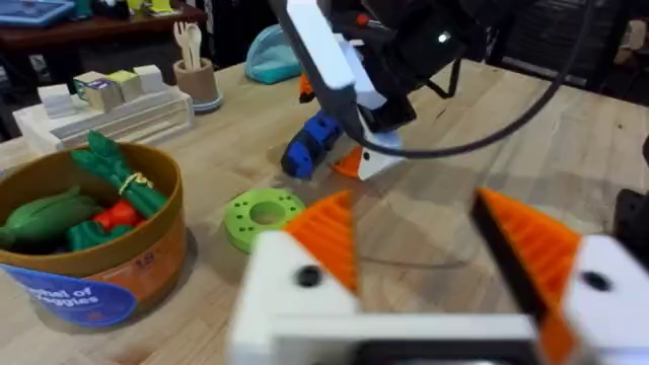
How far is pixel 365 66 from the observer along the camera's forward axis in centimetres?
37.9

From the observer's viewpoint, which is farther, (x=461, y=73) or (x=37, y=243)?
(x=461, y=73)

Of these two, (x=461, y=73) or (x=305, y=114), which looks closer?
(x=305, y=114)

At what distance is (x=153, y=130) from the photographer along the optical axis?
1.695 ft

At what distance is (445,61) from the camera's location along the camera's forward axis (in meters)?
0.355

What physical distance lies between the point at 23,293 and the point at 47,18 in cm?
122.5

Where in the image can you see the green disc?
[262, 215]

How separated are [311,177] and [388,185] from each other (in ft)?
0.329

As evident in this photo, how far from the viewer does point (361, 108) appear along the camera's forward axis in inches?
15.51

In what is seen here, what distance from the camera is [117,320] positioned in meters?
0.292

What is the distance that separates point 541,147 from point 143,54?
85.16 inches

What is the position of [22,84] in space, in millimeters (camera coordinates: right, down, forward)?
(-1940, -659, 2394)

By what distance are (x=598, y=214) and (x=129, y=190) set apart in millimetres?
529

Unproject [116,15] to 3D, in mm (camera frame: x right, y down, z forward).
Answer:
(-734, -609, 1318)

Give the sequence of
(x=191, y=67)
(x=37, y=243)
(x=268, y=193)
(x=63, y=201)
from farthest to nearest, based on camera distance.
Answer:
(x=191, y=67) > (x=268, y=193) > (x=63, y=201) > (x=37, y=243)

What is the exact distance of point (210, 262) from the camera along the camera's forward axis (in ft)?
1.179

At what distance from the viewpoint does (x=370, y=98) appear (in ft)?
1.259

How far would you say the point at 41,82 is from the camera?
2.319 m
